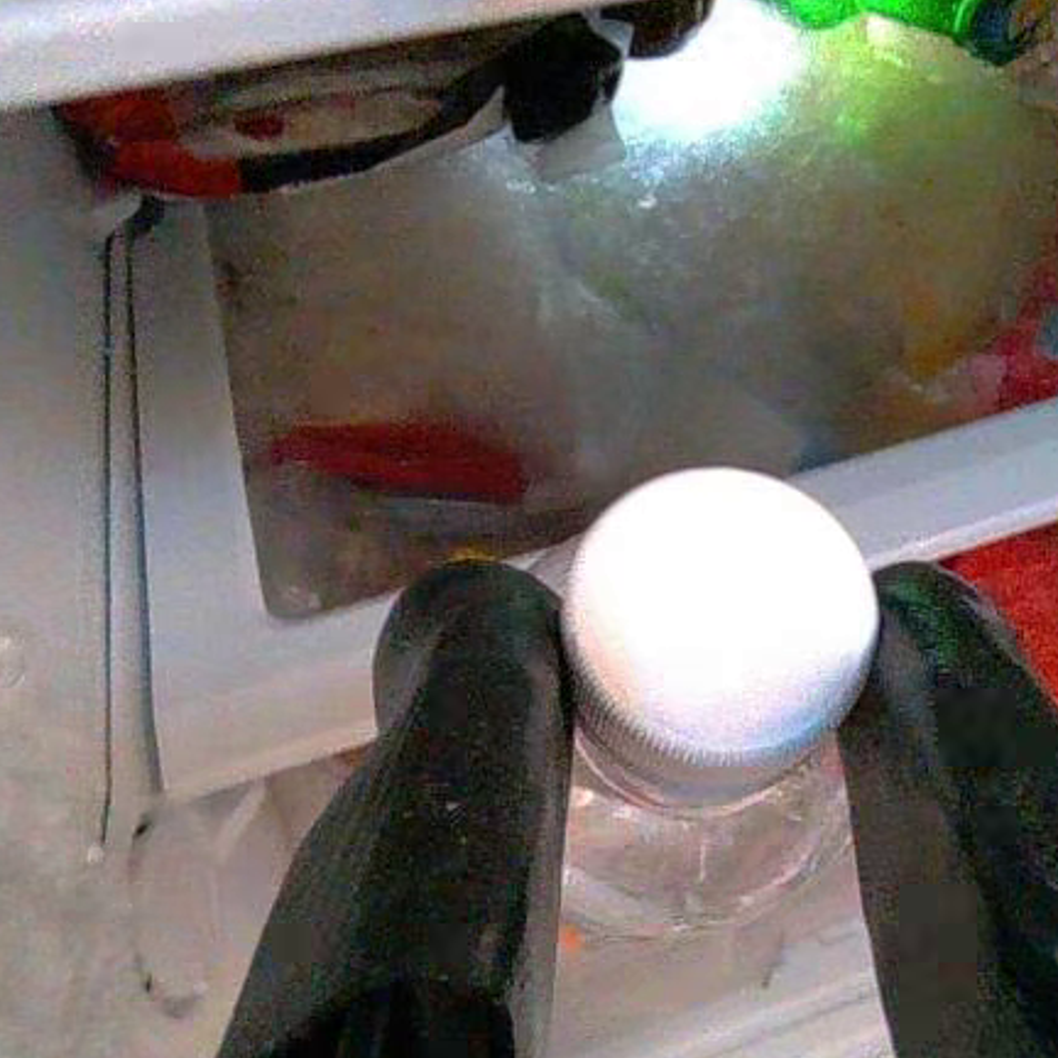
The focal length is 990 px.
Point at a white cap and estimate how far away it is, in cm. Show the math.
Location: (716, 596)
Endpoints: (698, 469), (745, 793)
Apparent size = √((745 − 698)² + (793 − 469)²) = 327 px
Actual size ≈ 3.0 cm
Distance = focal length × actual size / apparent size = 990 × 3.0 / 327 = 9.1 cm
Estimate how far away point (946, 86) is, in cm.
43.7
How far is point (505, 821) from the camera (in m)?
0.063
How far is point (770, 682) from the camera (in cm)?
8.7
